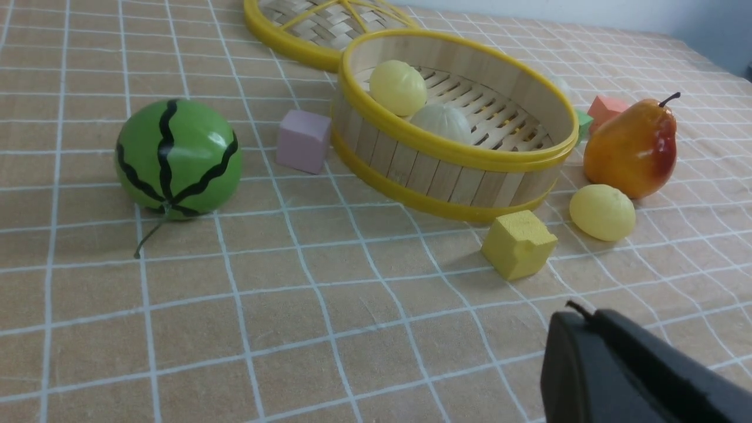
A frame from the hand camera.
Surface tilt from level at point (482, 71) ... 82°
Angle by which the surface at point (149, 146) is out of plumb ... 42°
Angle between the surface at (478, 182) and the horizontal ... 86°
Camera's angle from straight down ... 52°
